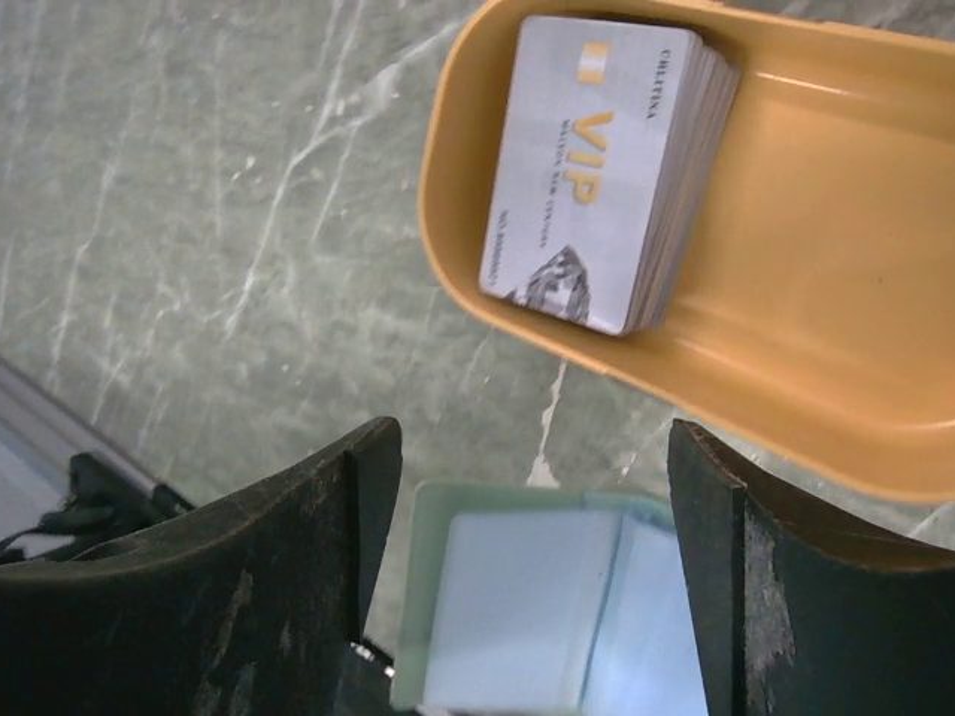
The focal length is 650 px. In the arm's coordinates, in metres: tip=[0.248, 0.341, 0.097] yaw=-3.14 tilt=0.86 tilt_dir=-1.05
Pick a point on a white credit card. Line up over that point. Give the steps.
White credit card: at (596, 78)
Where the gripper would land: (667, 376)
Gap right in the picture ≈ -0.012 m
Gap up in the picture ≈ 0.092 m
Picture right, in the arm's axes = (cos(yaw), sin(yaw)) = (cos(-3.14), sin(-3.14)) = (-1.000, -0.002)
Picture up, in the arm's axes = (-sin(yaw), cos(yaw)) = (0.002, -1.000)
Move = gap right × picture right + gap up × picture up = -0.012 × (-1.000, -0.002) + 0.092 × (0.002, -1.000) = (0.012, -0.092) m
Goal = tip + move = (0.248, 0.341) + (0.012, -0.092) = (0.260, 0.249) m
Length of the move = √(0.012² + (-0.092)²) = 0.093 m
Lined up before the move (within 0.02 m)? 0.093 ≥ 0.02, so no
